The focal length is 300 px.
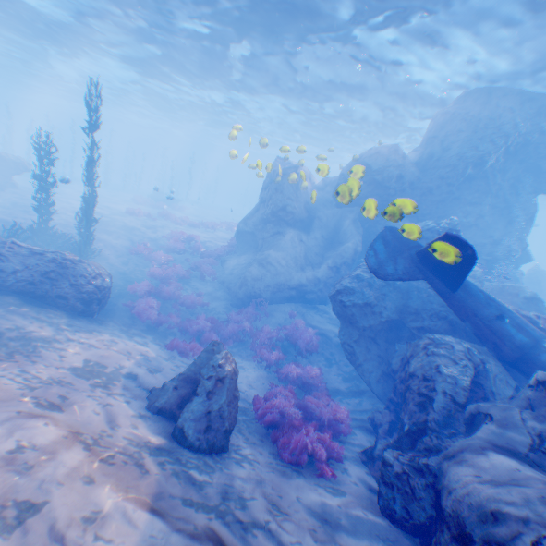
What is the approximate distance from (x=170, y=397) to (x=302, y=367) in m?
6.20

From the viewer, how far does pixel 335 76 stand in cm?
1939

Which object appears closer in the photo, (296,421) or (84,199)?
(296,421)

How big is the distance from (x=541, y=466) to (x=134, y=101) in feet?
166

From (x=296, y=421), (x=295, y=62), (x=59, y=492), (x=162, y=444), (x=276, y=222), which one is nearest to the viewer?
(x=59, y=492)

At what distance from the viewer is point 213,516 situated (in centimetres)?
394

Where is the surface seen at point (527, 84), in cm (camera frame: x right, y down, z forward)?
(1324, -985, 1563)

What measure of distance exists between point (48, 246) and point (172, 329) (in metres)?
8.53

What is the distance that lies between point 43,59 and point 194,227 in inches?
974

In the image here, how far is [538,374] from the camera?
240 inches

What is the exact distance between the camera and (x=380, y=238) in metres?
10.1

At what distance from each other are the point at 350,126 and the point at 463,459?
102 ft

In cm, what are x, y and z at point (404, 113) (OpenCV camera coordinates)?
(1028, -1259, 2335)

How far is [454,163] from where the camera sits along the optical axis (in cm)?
1653

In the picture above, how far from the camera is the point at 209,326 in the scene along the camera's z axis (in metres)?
14.0

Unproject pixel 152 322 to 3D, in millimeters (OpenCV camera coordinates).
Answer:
(-5267, 2171, 12819)

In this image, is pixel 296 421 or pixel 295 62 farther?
pixel 295 62

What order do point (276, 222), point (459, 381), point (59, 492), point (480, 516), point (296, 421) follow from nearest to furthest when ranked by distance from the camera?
point (59, 492), point (480, 516), point (459, 381), point (296, 421), point (276, 222)

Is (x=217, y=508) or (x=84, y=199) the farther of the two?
(x=84, y=199)

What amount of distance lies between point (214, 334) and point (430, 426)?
8.78 metres

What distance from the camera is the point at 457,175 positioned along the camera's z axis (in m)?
17.0

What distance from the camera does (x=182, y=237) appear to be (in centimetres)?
2172

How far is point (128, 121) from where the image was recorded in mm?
61991
